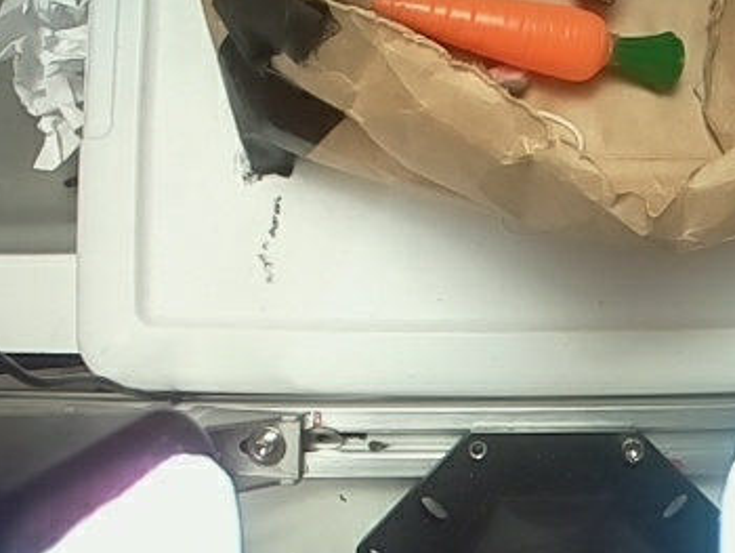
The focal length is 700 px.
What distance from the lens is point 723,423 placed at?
0.889 ft

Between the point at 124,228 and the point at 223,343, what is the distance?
0.066 metres

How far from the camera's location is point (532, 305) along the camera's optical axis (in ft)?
0.923

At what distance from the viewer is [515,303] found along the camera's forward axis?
0.927 feet

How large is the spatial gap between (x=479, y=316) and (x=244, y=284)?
0.327 ft

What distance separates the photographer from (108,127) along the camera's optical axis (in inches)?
12.20

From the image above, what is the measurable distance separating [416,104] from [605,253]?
14.2 centimetres

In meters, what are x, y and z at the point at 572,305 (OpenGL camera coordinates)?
(0.083, -0.013, -0.279)

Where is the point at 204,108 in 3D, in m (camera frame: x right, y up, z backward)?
(-0.071, 0.073, -0.305)

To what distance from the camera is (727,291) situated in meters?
0.269

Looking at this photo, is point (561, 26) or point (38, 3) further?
point (38, 3)

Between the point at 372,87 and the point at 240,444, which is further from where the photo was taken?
the point at 240,444

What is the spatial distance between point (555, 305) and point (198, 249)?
15.2cm

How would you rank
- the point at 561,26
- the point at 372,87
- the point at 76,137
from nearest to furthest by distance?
1. the point at 372,87
2. the point at 561,26
3. the point at 76,137

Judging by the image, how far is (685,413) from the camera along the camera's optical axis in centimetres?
27.3

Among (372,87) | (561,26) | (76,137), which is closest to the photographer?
(372,87)

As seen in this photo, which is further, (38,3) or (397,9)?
(38,3)

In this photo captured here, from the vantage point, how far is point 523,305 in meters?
0.282

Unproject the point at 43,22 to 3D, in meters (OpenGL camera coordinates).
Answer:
(-0.154, 0.119, -0.329)

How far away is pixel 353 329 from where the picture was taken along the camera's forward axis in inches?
11.56

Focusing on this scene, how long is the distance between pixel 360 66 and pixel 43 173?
0.697 ft

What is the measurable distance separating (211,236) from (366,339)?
0.080 metres

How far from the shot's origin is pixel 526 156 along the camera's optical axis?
0.169m
